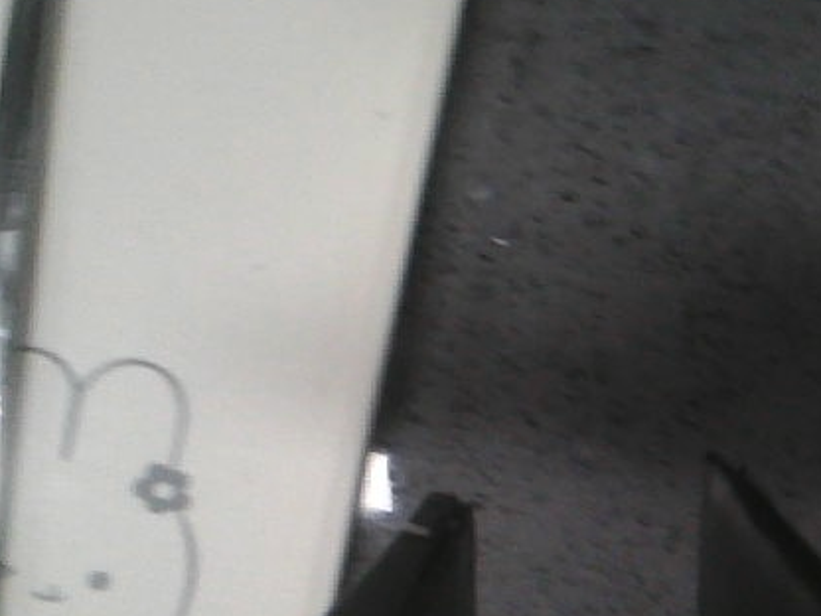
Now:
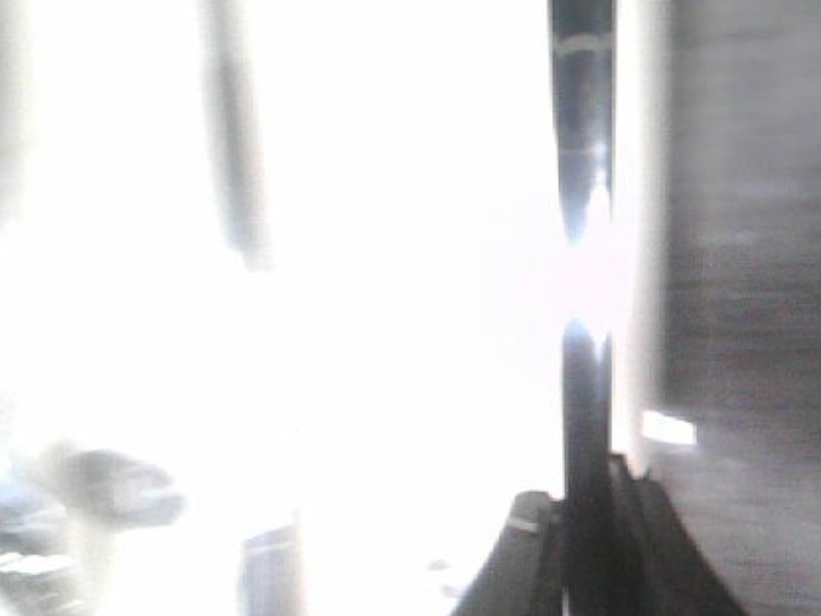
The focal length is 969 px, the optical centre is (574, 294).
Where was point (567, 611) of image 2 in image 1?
on the gripper
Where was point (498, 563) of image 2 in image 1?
on the gripper
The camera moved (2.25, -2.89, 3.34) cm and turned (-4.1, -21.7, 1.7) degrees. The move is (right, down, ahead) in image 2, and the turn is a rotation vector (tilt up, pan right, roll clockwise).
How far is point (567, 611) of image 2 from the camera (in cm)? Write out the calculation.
Same point in image 1: it moves with the camera, so can't triangulate
Depth by eye ≈ 9.2 cm
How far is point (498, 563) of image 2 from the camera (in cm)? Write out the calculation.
Same point in image 1: it moves with the camera, so can't triangulate
Depth by eye ≈ 9.6 cm
